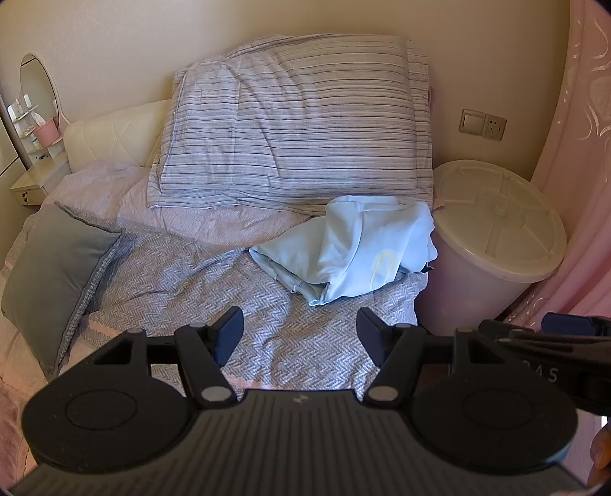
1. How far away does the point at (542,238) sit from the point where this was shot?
roughly 0.552 metres
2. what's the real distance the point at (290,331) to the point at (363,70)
roughly 0.554 metres
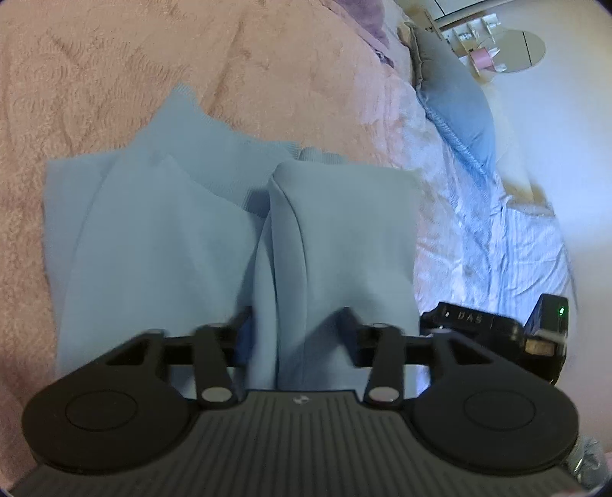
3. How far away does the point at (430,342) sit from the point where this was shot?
roughly 0.086 metres
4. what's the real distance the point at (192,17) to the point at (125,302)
roughly 0.231 metres
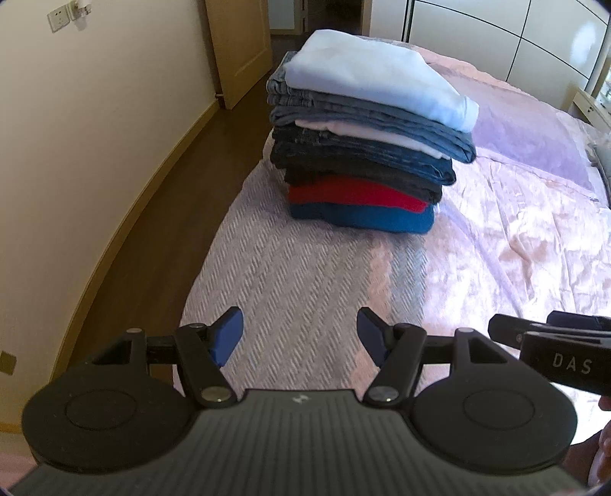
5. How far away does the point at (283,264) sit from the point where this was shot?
roughly 0.478 metres
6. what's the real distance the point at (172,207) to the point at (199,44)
roughly 0.905 metres
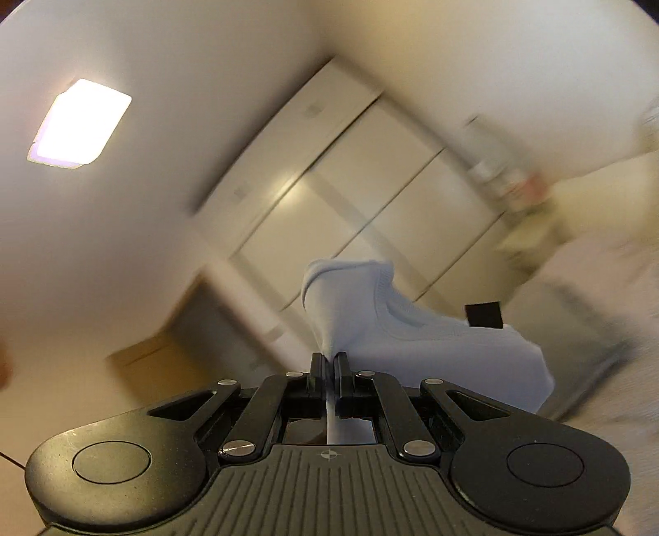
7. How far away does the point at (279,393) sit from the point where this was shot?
roughly 0.084 metres
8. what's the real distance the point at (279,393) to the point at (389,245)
roughly 1.966 metres
